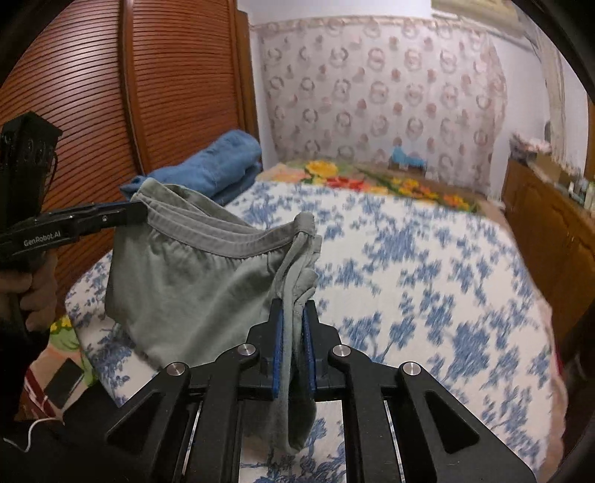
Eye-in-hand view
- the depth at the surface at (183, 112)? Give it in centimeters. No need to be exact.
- Roughly 84 centimeters from the viewpoint.
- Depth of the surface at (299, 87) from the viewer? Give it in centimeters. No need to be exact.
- Approximately 178 centimeters.
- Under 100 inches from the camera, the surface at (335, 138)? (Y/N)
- Y
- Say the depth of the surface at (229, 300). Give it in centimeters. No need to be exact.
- About 14 centimeters from the camera.
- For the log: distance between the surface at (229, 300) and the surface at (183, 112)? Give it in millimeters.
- About 1066 millimeters.
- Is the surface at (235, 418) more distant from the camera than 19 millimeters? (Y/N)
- Y
